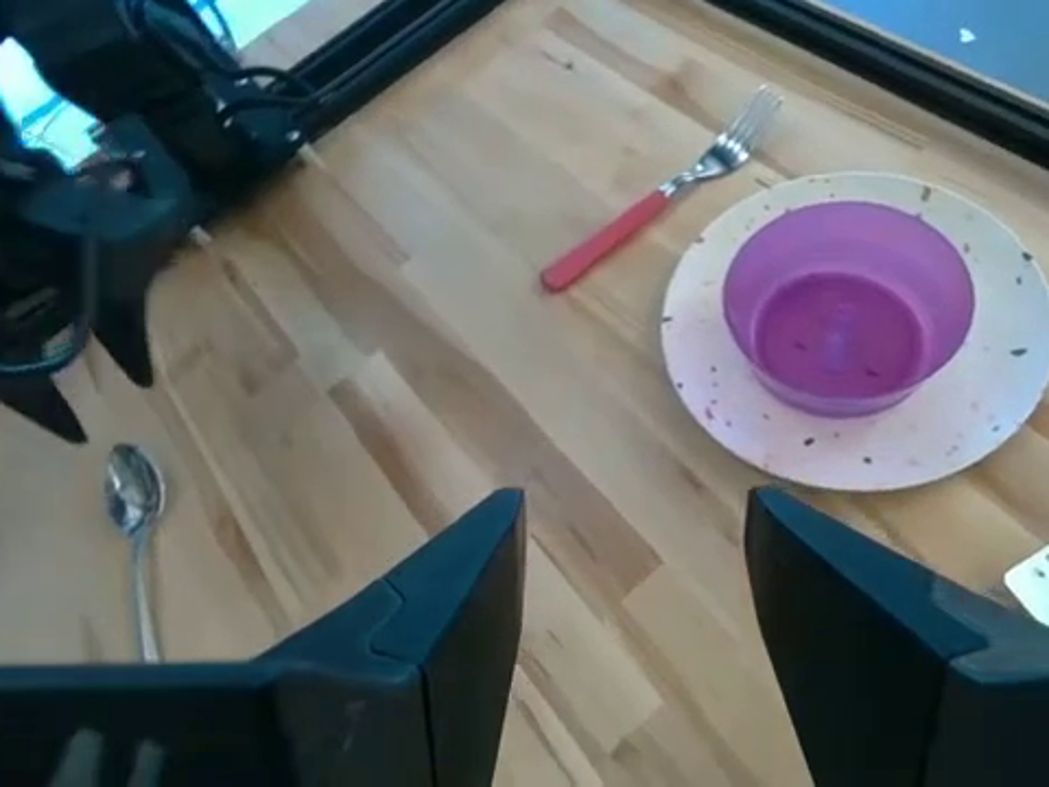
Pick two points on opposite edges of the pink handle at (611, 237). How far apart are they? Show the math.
Real span ≈ 10.5 cm
Endpoints: (544, 286), (667, 198)
Span in pixels = √((667 − 544)² + (286 − 198)²) = 151 px
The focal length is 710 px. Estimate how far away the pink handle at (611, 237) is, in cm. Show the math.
Distance = focal length × real span ÷ span in pixels = 710 × 10.5 ÷ 151 = 49.4 cm
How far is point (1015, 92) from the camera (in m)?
0.45
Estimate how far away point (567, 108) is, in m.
0.57
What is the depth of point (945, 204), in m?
0.43
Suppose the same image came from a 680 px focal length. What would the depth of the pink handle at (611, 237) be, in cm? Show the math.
Distance = focal length × real span ÷ span in pixels = 680 × 10.5 ÷ 151 = 47.3 cm
